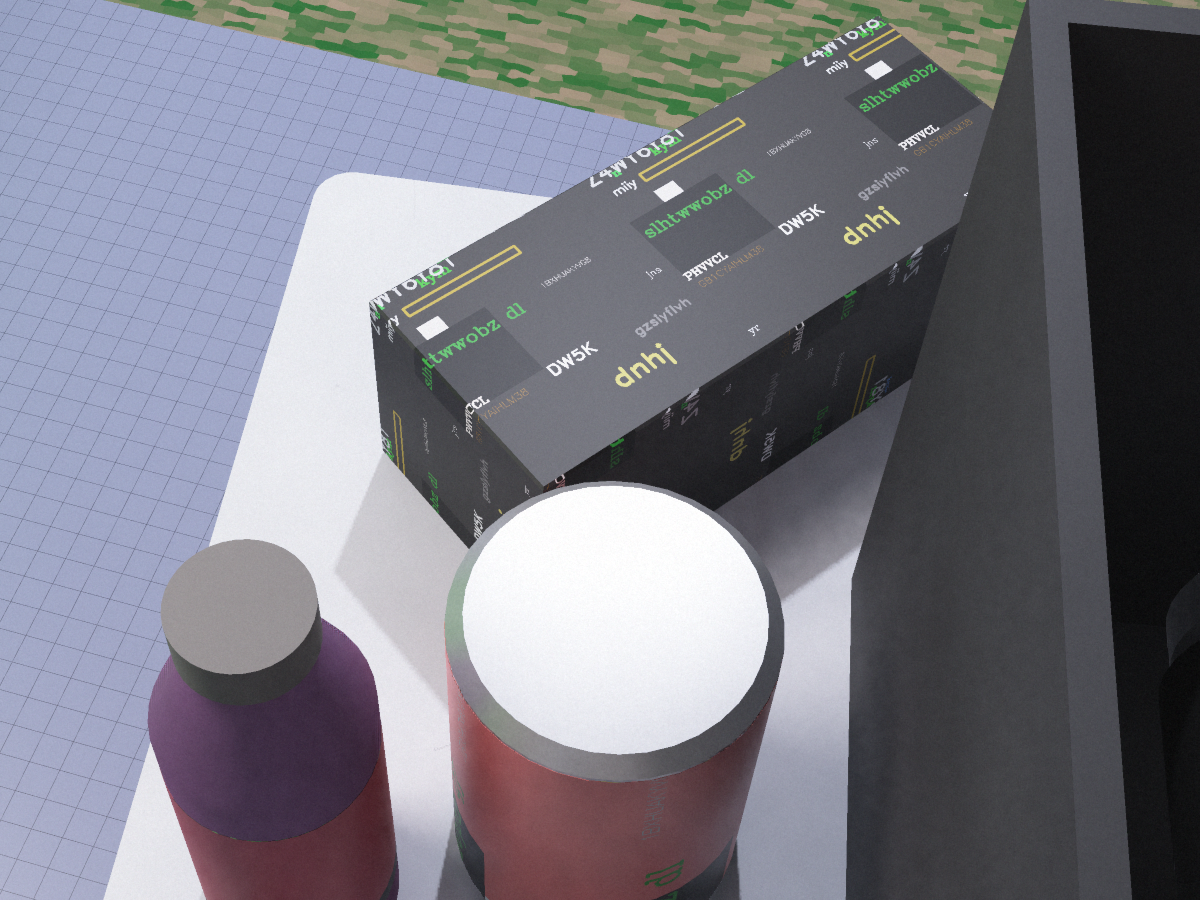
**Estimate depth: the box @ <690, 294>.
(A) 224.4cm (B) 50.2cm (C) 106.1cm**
(B) 50.2cm

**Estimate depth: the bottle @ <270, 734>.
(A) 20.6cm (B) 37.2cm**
(B) 37.2cm

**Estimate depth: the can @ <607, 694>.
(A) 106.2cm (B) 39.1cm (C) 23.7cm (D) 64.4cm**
(B) 39.1cm

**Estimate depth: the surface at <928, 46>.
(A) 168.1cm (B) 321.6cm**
(A) 168.1cm

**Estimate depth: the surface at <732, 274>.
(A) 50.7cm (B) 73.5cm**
(A) 50.7cm

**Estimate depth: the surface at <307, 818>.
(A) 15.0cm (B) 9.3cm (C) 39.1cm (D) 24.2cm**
(C) 39.1cm

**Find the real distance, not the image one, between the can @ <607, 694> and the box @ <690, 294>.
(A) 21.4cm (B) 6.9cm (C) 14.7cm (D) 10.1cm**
(C) 14.7cm

